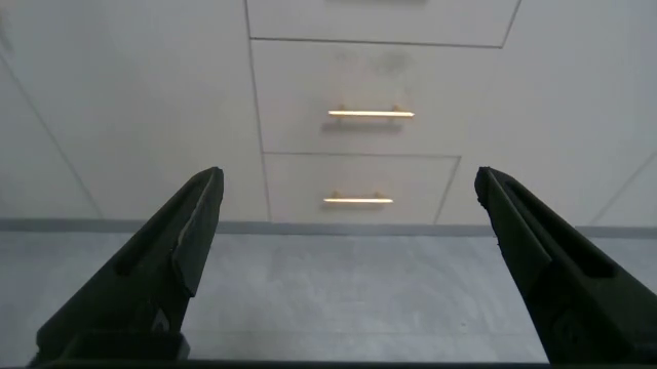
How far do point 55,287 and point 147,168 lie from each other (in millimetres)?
380

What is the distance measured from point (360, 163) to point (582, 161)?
50.2 centimetres

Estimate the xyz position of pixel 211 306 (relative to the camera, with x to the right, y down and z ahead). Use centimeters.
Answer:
(-26.3, 28.1, 75.8)

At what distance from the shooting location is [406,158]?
0.71 metres

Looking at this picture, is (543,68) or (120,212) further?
(120,212)

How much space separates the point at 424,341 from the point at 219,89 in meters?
0.66

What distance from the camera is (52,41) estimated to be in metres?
0.52

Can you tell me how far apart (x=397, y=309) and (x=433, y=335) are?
0.09 meters

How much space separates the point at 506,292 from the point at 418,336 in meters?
0.26

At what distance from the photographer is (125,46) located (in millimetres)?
530

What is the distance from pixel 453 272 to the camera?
2.745 ft

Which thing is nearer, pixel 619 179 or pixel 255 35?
pixel 255 35

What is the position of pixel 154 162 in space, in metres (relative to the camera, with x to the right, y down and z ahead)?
(-0.362, -0.044, 0.698)

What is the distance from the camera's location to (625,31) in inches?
21.34

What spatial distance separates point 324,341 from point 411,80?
558 mm

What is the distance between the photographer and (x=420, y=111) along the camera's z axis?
631mm

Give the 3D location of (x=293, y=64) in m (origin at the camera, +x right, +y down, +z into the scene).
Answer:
(-0.058, -0.199, 0.556)

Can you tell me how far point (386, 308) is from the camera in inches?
30.28

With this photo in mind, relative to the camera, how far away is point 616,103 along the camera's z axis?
641 mm

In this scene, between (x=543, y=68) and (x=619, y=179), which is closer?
(x=543, y=68)

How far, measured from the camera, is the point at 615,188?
2.678ft
